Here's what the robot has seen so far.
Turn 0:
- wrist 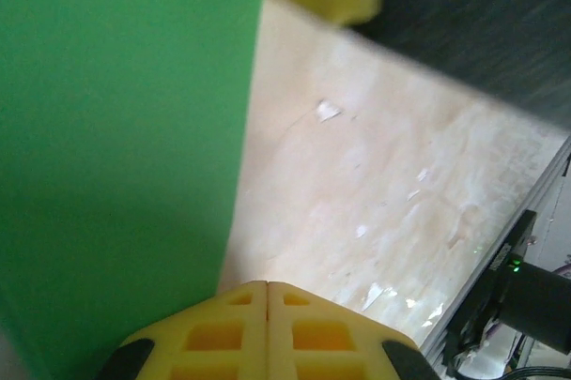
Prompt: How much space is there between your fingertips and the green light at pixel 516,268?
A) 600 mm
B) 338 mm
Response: B

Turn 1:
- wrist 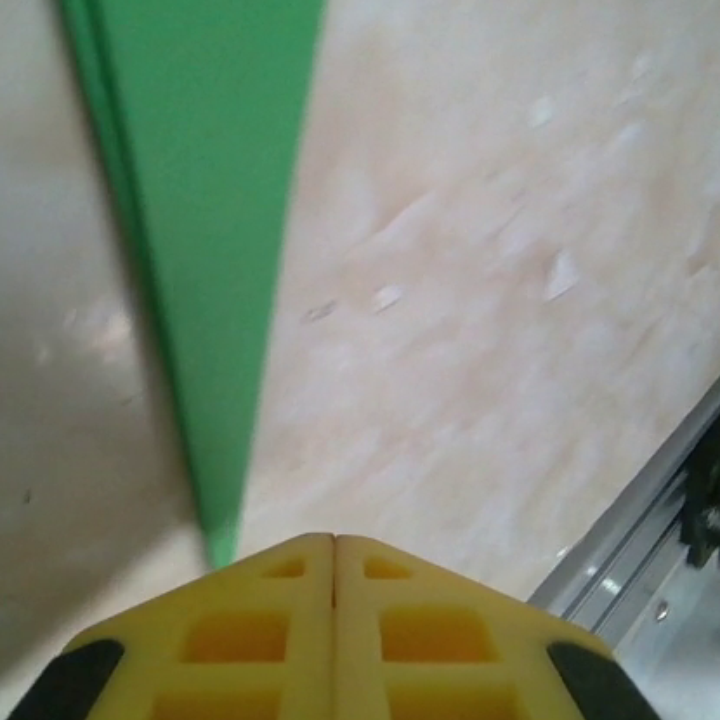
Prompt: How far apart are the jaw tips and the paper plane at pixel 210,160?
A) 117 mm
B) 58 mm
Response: B

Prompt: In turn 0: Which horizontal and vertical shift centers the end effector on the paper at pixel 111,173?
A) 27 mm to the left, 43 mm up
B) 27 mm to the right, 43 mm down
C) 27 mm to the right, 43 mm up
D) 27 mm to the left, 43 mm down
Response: A

